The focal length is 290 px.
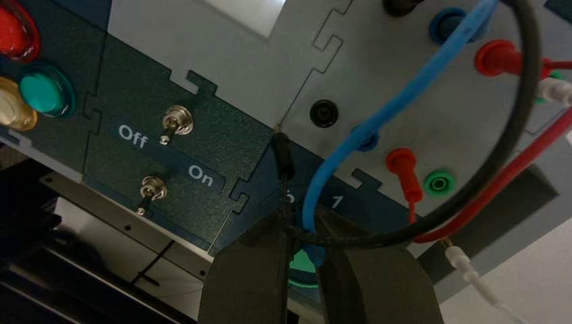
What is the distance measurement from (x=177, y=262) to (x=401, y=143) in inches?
17.60

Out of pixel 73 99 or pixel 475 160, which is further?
pixel 73 99

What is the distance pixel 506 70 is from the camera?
107mm

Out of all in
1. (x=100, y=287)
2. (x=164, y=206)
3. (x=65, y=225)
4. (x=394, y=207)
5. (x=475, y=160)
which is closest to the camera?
(x=475, y=160)

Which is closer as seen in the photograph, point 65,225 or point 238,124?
point 238,124

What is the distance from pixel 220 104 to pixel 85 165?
11.1cm

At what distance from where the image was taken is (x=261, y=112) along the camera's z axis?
148 mm

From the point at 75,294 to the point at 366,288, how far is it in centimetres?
40.6

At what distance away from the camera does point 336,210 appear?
167 millimetres

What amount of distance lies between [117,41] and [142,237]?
0.398 meters

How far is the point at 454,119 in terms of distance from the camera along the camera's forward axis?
13.1cm

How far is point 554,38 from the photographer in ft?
0.363

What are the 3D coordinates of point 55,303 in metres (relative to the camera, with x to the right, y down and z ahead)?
(-0.263, 0.164, 0.327)

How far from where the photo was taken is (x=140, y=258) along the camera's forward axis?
0.476 metres

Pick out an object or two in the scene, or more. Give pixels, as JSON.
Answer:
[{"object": "thin glossy blue wire", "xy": [398, 101]}]

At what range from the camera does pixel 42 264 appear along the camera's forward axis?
0.347 m

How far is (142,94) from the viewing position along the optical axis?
15.7 cm

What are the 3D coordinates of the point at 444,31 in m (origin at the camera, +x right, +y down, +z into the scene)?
(0.064, -0.052, 0.113)
